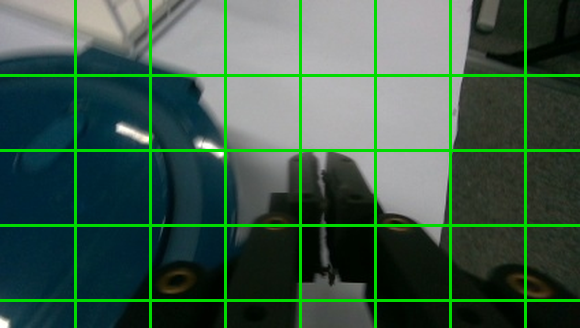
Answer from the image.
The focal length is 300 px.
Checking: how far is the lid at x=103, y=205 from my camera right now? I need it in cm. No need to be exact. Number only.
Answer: 10
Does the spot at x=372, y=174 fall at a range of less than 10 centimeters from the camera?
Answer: Nope
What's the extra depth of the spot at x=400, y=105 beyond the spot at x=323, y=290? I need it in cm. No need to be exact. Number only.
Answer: 6
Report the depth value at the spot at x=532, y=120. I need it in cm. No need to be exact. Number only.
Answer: 100
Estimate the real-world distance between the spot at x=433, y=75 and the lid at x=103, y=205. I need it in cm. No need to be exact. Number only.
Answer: 22
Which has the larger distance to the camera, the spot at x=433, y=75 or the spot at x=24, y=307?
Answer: spot at x=433, y=75
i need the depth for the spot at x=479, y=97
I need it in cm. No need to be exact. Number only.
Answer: 105
